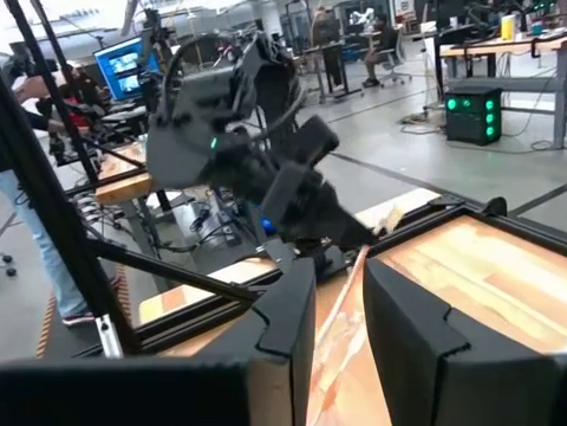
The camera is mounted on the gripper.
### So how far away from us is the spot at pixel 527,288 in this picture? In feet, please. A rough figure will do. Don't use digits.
Two feet.

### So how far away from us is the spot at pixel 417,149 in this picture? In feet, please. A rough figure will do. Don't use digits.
Twelve feet.

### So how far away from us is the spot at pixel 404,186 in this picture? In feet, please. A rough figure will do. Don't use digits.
Ten feet.

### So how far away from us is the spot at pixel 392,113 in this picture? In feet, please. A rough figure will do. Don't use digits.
Seventeen feet.

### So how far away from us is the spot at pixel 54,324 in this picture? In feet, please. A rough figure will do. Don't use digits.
Eight feet.

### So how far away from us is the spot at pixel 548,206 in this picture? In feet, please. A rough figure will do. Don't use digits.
Eight feet.

